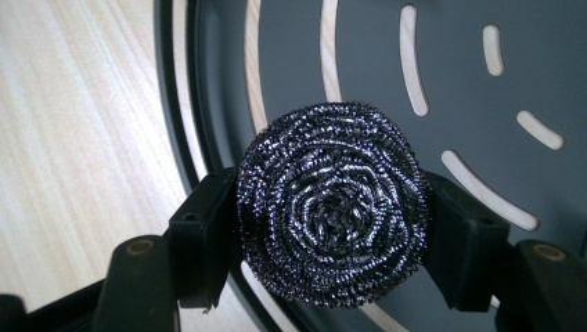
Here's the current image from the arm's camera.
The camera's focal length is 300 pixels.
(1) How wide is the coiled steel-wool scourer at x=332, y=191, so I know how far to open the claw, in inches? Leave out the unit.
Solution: 1.8
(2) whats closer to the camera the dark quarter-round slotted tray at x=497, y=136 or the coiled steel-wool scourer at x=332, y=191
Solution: coiled steel-wool scourer
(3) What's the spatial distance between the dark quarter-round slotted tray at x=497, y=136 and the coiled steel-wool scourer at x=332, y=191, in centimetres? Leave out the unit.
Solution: 12.4
